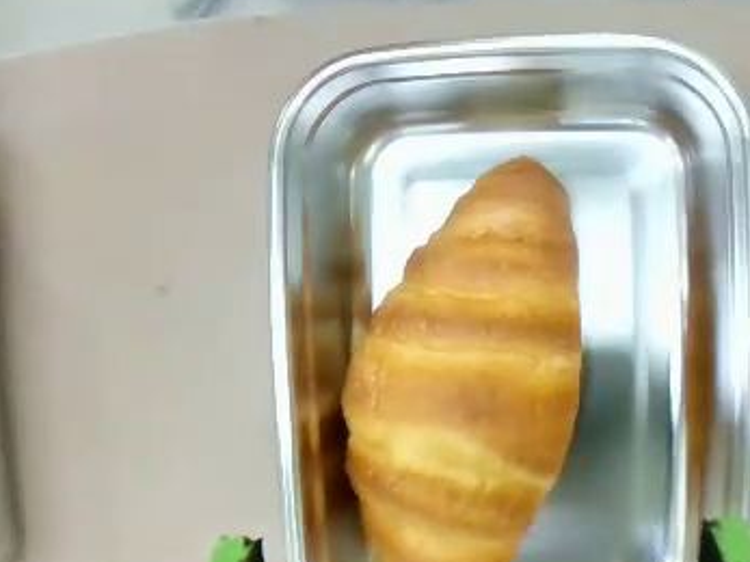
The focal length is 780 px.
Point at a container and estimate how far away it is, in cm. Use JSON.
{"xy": [307, 362], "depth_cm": 21.5}
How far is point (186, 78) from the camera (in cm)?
25.7
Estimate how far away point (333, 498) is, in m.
0.229
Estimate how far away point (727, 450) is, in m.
0.205
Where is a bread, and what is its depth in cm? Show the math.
Location: (467, 390)
Opposite edges: (342, 395), (578, 395)
Span in pixels = 578 − 342 = 236 px
Real span ≈ 6.7 cm
Distance = focal length × real span ÷ span in pixels = 780 × 6.7 ÷ 236 = 22.1 cm
